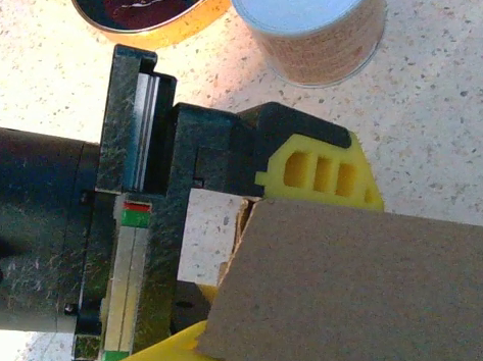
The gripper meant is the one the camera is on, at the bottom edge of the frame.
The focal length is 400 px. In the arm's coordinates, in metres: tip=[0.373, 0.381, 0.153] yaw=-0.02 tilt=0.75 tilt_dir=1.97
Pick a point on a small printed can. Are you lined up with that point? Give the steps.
Small printed can: pixel (311, 3)
Going straight down, the gripper lands at: (315, 308)
Error right in the image ≈ 0.016 m
Error up in the image ≈ 0.139 m
Image right, in the arm's axes = (cos(yaw), sin(yaw)) = (cos(-0.02), sin(-0.02)) = (1.000, -0.020)
Image up, in the arm's axes = (-sin(yaw), cos(yaw)) = (0.020, 1.000)
Move = error right × image right + error up × image up = 0.016 × (1.000, -0.020) + 0.139 × (0.020, 1.000) = (0.019, 0.139) m
Goal = tip + move = (0.373, 0.381) + (0.019, 0.139) = (0.392, 0.520) m
Distance to move = √(0.019² + 0.139²) = 0.140 m
Lined up (within 0.02 m)? 0.140 ≥ 0.02, so no
